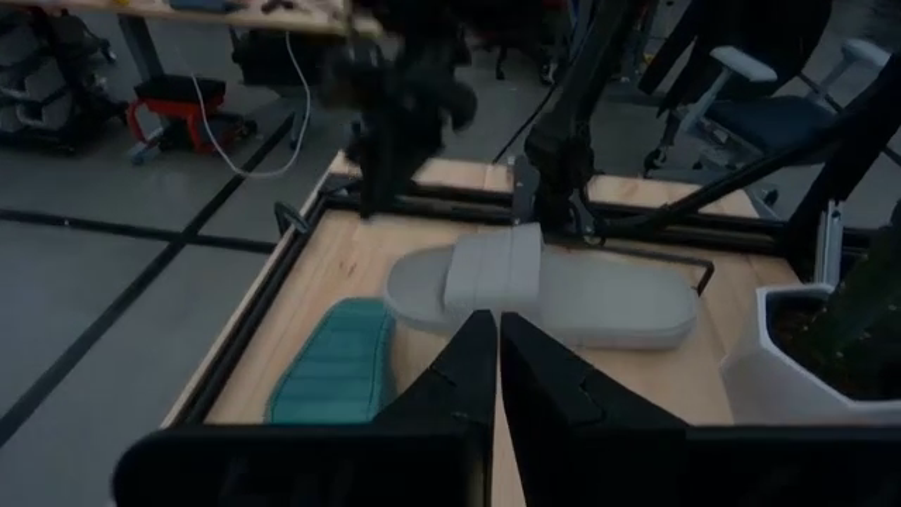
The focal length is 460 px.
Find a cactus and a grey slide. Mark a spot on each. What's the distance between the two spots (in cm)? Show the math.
Cactus: at (846, 345), depth ≈ 37.1 cm
Grey slide: at (606, 303), depth ≈ 37.1 cm
Gap in the image plane ≈ 20.3 cm
Depth gap = 37.1 - 37.1 = 0.0 cm
Straight-line distance = √(gap in the image plane² + depth gap²) = √(20.3² + 0.0²) = 20.3 cm
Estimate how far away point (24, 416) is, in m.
1.410
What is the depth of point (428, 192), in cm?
77.1
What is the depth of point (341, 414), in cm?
38.0
